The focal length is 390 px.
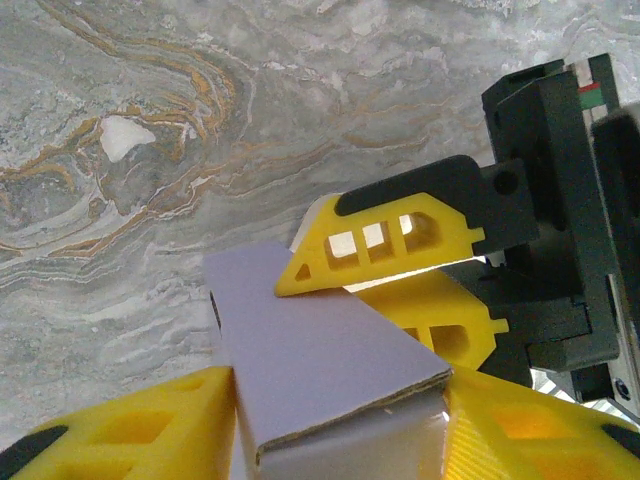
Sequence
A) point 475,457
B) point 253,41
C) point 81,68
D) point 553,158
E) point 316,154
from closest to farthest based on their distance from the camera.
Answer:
point 475,457 → point 553,158 → point 81,68 → point 253,41 → point 316,154

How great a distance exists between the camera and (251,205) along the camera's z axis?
0.644 feet

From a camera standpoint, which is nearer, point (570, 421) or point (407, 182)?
point (570, 421)

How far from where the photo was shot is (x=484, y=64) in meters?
0.228

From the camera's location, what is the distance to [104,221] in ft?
0.573

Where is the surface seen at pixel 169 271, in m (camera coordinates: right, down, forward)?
(-0.075, 0.015, 0.189)

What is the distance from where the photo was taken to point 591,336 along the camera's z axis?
3.72 inches

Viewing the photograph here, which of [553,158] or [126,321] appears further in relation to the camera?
[126,321]

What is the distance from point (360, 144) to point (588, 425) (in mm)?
171

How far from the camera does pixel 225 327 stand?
0.355 ft

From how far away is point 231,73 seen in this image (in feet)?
0.596

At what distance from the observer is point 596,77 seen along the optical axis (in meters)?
0.095

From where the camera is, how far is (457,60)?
221mm

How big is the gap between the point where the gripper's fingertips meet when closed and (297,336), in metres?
0.015

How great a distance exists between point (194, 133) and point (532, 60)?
20.6 cm

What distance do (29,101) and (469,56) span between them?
0.219m

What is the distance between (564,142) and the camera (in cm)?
8.8

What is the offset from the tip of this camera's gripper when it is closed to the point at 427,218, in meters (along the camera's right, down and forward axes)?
(0.026, -0.041, 0.013)

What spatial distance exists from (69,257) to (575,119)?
0.193 metres

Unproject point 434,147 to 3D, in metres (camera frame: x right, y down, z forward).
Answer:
(0.063, -0.054, 0.227)

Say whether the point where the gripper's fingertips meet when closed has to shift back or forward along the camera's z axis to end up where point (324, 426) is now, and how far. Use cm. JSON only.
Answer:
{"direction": "back", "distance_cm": 2.4}

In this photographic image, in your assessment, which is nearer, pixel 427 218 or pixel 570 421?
pixel 570 421

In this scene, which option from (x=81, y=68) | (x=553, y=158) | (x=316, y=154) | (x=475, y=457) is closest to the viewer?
(x=475, y=457)

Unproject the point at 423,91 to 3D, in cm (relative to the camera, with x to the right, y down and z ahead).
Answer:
(5.5, -8.3, 21.8)

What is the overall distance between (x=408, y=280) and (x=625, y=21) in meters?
0.260

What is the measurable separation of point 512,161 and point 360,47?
0.441ft

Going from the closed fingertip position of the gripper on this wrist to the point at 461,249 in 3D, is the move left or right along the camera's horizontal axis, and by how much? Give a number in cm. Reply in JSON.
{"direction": "right", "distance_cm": 3.4}
